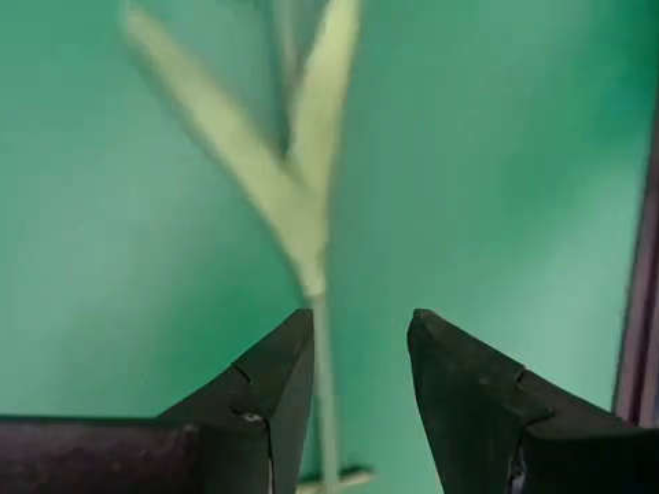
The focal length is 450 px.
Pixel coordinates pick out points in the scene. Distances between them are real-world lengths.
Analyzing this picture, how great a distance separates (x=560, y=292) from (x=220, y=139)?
170 millimetres

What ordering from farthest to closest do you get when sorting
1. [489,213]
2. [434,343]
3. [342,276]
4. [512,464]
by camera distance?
[489,213]
[342,276]
[434,343]
[512,464]

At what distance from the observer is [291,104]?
6.82 inches

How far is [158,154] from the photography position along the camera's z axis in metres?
0.164

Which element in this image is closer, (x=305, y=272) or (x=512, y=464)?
(x=512, y=464)

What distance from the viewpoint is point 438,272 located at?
0.645 feet

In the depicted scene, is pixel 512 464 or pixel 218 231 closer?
pixel 512 464

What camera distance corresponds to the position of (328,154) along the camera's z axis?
0.580 ft

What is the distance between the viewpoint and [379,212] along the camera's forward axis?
18.9 centimetres

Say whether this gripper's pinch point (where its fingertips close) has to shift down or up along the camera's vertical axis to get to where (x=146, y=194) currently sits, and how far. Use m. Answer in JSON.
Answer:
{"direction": "up", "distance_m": 0.040}

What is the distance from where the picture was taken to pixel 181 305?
0.161 meters

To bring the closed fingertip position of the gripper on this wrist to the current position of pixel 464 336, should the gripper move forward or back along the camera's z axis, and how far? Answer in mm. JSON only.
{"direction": "back", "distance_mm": 21}

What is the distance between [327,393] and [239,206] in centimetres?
8.0

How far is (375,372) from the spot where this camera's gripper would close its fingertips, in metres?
0.079

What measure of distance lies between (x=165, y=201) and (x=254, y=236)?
0.036 metres

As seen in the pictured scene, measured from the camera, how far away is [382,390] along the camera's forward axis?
0.181 metres

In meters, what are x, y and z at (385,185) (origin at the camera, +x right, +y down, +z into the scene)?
(0.023, -0.026, 0.192)

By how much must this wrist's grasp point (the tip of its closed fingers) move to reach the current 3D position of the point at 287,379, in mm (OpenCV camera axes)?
(-11, 2, -37)

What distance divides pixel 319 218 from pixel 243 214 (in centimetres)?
2.9

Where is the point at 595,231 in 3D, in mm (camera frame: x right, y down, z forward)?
(130, -8, 223)

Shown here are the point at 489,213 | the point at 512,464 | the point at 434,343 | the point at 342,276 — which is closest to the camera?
the point at 512,464

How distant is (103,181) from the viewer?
157 millimetres

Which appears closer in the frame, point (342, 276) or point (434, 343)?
point (434, 343)

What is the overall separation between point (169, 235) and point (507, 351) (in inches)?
6.03

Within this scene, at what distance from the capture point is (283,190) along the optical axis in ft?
0.554

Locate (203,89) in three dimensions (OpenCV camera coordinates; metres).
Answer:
(-0.047, -0.059, 0.165)

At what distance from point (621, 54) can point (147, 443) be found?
0.285 m
